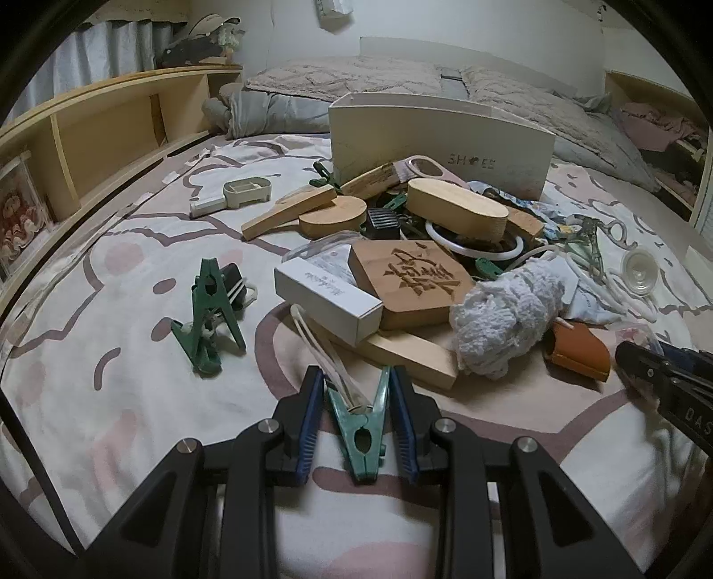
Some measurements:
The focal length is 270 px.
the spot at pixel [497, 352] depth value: 11cm
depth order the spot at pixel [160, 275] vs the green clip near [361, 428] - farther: The spot at pixel [160, 275]
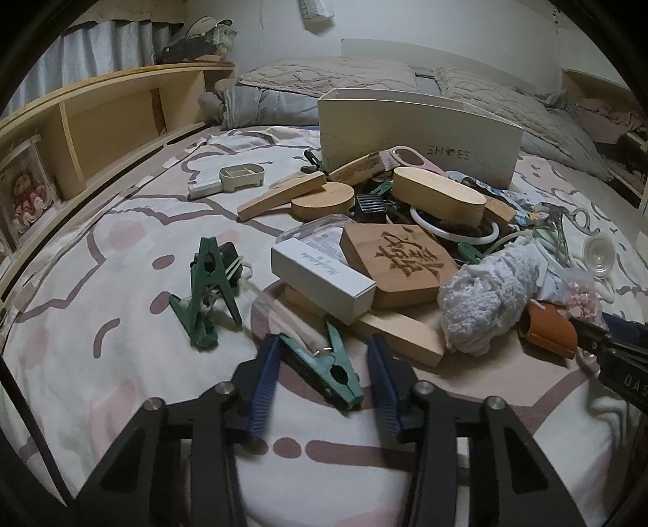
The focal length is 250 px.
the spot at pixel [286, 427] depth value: 9cm
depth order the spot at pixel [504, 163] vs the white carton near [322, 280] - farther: The spot at pixel [504, 163]
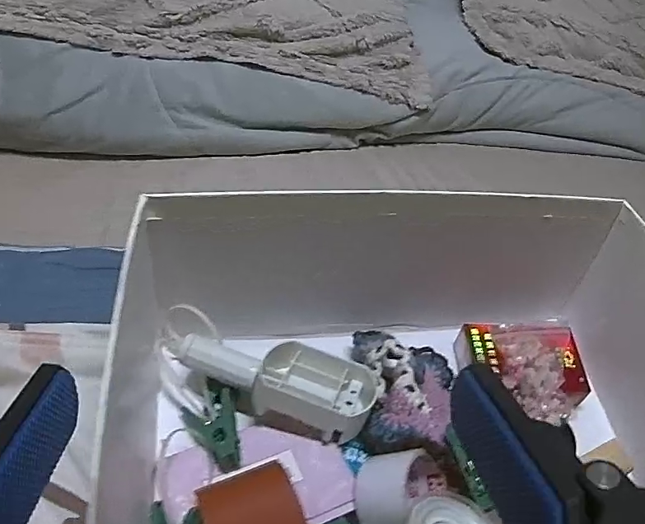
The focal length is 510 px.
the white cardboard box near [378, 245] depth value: 28cm
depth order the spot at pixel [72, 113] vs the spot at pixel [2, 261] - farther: The spot at pixel [72, 113]
